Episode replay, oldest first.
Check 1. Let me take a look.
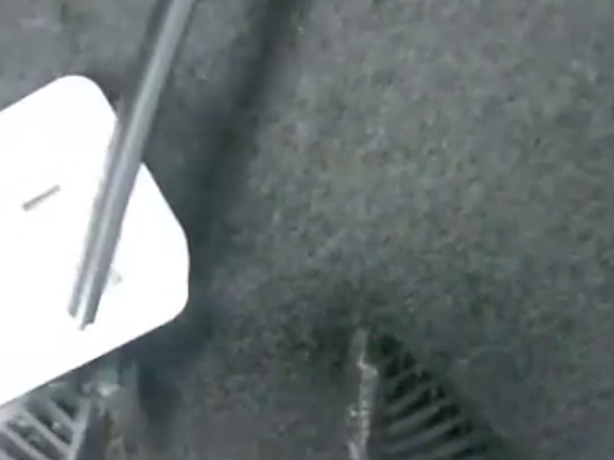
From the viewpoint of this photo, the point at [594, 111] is 4.4 inches away.
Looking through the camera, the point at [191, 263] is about 4.4 inches away.
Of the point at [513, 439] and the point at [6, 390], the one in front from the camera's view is the point at [6, 390].
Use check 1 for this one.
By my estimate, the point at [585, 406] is 4.9 inches from the camera.
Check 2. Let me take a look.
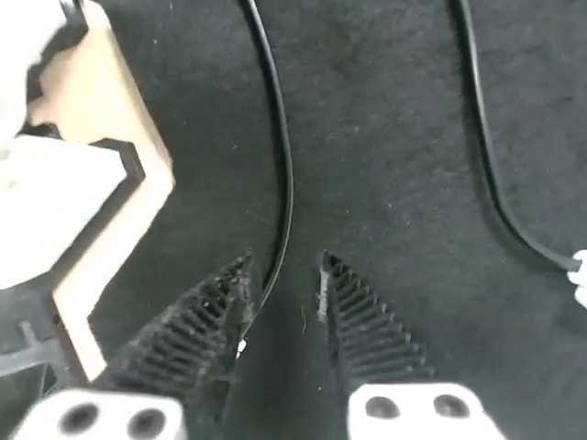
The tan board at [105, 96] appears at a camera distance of 5.8 inches.
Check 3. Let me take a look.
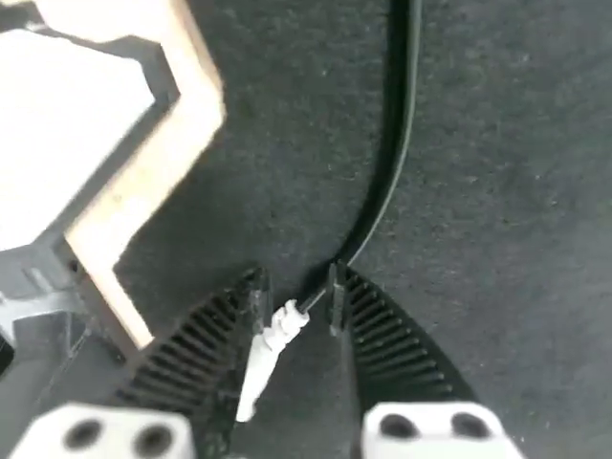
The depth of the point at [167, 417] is 3.0 inches.
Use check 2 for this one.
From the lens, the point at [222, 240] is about 6.0 inches away.
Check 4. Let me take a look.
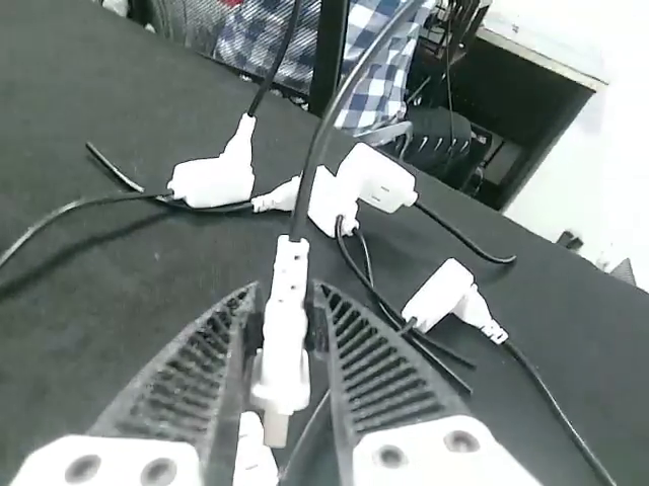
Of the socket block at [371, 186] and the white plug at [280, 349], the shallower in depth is the white plug.
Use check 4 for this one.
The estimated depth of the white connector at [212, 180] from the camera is 11.9 inches.
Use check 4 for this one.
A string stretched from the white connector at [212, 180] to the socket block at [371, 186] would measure 4.1 inches.
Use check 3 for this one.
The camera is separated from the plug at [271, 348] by 5.2 inches.
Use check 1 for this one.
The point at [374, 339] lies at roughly 4.6 inches from the camera.
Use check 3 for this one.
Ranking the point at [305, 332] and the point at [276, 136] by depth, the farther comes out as the point at [305, 332].
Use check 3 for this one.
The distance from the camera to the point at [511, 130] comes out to 4.1 inches.
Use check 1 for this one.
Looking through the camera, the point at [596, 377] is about 4.8 inches away.
